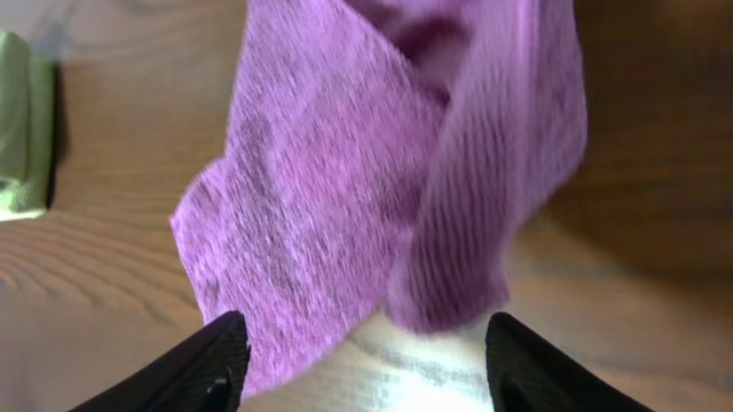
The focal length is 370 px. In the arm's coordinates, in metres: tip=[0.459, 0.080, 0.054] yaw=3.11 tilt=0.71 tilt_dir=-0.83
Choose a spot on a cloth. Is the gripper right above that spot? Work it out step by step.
Cloth: at (26, 149)
Spot straight below the gripper: (444, 299)
Error right in the picture ≈ -0.366 m
Error up in the picture ≈ 0.093 m
Picture right, in the arm's axes = (cos(yaw), sin(yaw)) = (cos(3.11), sin(3.11)) = (-1.000, 0.032)
Picture up, in the arm's axes = (-sin(yaw), cos(yaw)) = (-0.032, -1.000)
Move = error right · picture right + error up · picture up = -0.366 · (-1.000, 0.032) + 0.093 · (-0.032, -1.000) = (0.363, -0.105) m
Goal = tip + move = (0.459, 0.080) + (0.363, -0.105) = (0.822, -0.025) m
Distance to move = √(0.363² + (-0.105)²) = 0.378 m
Lined up (within 0.02 m)? 0.378 ≥ 0.02, so no
